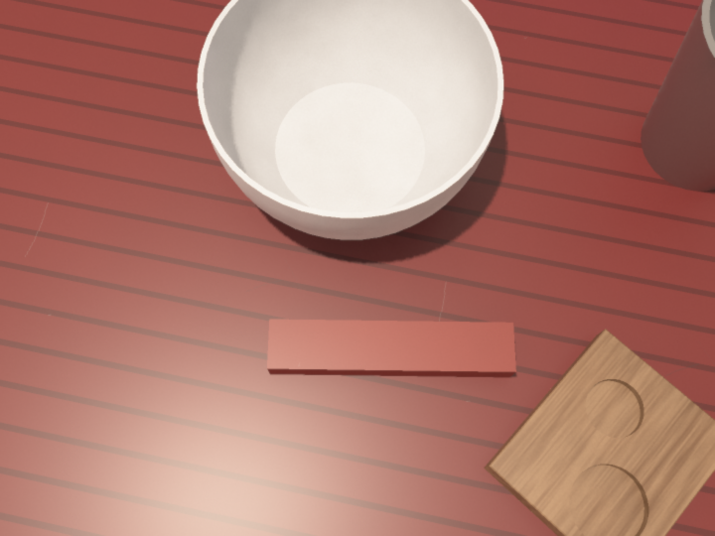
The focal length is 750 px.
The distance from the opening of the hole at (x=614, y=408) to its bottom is 0.5cm.
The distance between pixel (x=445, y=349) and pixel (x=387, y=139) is 11.4cm.
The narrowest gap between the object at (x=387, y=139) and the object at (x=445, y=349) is 3.6cm.
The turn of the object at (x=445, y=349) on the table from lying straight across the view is 1°.
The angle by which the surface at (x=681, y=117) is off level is 83°.
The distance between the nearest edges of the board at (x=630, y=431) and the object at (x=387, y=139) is 9.1cm.
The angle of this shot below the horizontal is 72°.
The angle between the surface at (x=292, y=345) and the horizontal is 0°.
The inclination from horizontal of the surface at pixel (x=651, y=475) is 0°.
